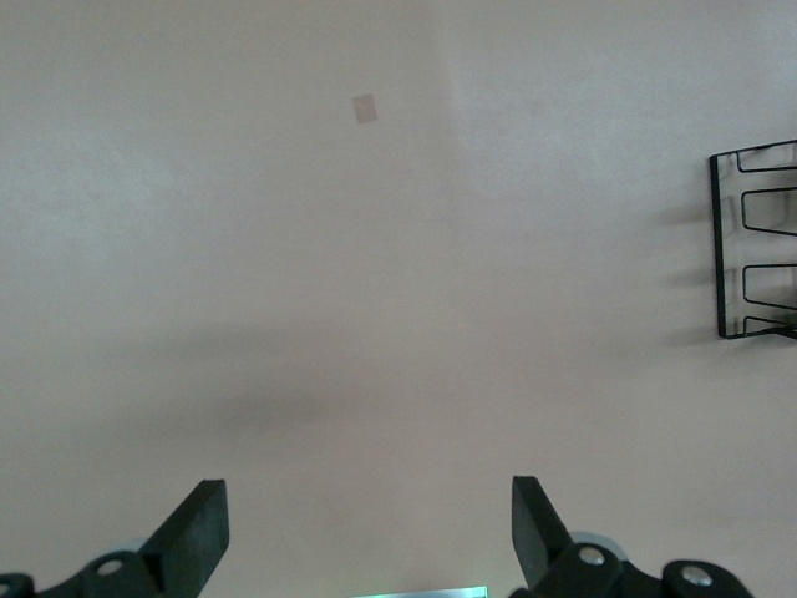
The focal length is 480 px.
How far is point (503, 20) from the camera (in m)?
0.542
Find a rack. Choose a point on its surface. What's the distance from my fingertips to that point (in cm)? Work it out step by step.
Where the fingertips would meet: pixel (372, 487), depth ~ 16.4 cm
Rack: pixel (754, 180), depth ~ 57.3 cm
Forward = object depth - fingertip depth = 57.3 - 16.4 = 40.9 cm
Right of the fingertips ~ 43.1 cm
Down from the fingertips ~ -21.1 cm
Distance = sqrt(forward**2 + right**2 + down**2) = sqrt(40.9**2 + 43.1**2 + (-21.1)**2) = 63.1 cm
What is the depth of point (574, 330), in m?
0.603
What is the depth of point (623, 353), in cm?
60.8
